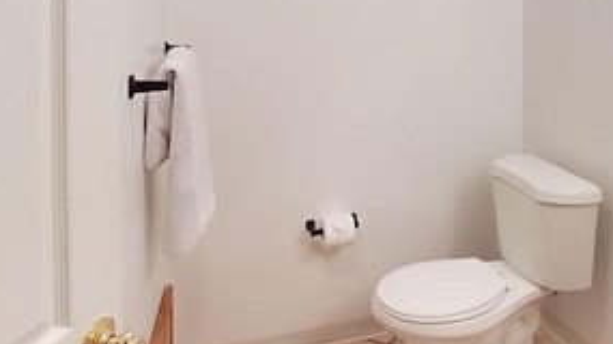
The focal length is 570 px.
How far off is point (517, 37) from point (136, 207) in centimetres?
175

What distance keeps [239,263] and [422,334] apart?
82 centimetres

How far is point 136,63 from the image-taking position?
1318 millimetres

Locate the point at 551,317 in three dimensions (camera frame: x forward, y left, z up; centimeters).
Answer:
(228, -102, -60)

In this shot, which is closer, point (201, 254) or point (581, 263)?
point (581, 263)

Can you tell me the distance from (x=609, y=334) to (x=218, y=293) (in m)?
1.44

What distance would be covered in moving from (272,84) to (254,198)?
0.44m

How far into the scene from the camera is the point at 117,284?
85cm

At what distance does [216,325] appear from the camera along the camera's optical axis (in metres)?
2.28

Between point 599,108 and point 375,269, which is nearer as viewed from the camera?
point 599,108

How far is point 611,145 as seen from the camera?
1.84 m

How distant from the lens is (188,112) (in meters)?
1.45

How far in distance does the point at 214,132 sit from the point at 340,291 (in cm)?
81

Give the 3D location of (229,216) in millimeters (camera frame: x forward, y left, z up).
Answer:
(2238, 270, -158)

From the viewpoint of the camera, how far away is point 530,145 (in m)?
2.32

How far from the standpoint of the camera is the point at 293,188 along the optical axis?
226cm

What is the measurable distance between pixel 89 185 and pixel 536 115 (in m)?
1.97

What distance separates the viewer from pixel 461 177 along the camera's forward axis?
2388 millimetres

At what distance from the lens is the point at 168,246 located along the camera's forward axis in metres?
1.57

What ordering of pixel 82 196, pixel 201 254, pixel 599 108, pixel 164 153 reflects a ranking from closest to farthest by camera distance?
pixel 82 196, pixel 164 153, pixel 599 108, pixel 201 254

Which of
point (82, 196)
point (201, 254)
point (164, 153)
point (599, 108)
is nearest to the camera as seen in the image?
point (82, 196)

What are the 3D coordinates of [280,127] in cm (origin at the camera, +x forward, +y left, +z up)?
(222, 8, 17)

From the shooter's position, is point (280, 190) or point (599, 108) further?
point (280, 190)
